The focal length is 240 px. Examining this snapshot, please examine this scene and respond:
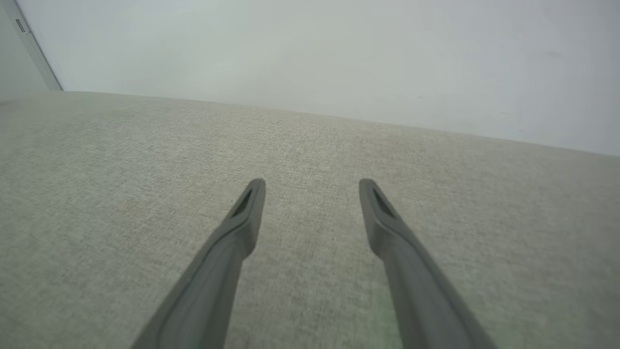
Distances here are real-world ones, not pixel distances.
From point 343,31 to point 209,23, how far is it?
0.271 m

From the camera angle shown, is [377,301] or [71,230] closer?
[377,301]

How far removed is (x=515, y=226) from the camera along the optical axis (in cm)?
13.2

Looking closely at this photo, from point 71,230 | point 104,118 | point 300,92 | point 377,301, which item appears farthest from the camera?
point 300,92

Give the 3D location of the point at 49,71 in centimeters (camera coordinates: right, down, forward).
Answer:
(-79.9, -31.0, 68.1)

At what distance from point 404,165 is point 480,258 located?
0.085 metres

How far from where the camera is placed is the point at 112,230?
12.6 cm

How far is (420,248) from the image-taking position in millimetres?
71

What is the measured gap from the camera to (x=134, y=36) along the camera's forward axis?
0.533m

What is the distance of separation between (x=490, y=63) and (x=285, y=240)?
1.428 feet

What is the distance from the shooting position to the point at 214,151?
197 millimetres

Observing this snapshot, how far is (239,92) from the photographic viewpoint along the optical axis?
52.6 cm

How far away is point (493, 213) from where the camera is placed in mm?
140

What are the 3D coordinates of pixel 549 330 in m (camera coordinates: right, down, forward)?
(0.095, 0.063, 0.087)

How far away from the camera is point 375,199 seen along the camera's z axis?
0.092m

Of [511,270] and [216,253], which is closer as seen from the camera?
[216,253]

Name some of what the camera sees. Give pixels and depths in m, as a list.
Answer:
- pale wall [310, 49]: 0.434 m

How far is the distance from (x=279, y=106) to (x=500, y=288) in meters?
0.480
